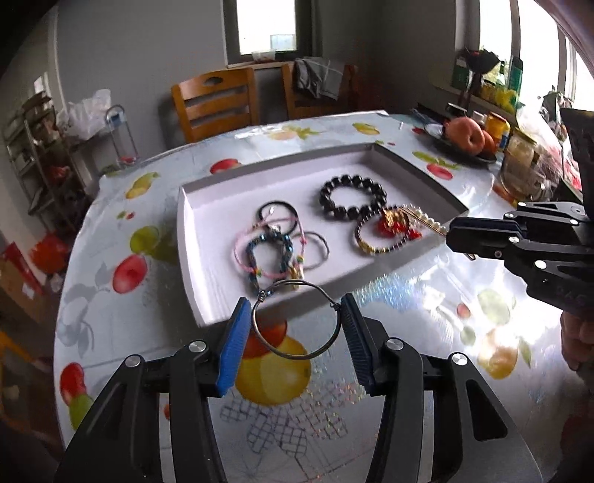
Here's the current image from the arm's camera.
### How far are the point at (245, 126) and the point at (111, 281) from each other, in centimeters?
107 centimeters

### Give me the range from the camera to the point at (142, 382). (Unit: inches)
2 inches

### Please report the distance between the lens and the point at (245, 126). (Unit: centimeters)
104 centimeters

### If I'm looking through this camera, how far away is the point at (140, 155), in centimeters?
92 centimeters

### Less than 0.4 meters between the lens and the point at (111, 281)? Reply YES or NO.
YES

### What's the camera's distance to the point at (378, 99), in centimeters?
106 centimeters

